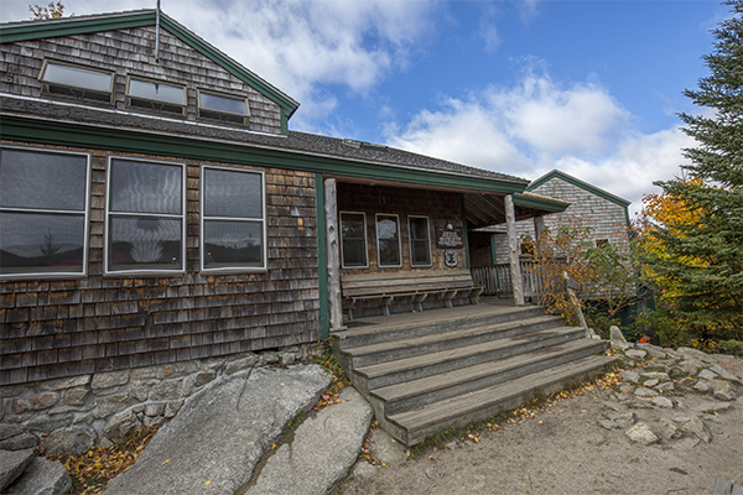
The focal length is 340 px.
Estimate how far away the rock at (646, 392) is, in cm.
453.5
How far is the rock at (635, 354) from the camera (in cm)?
560.5
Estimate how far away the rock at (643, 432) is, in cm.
346.3
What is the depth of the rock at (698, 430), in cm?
357.5
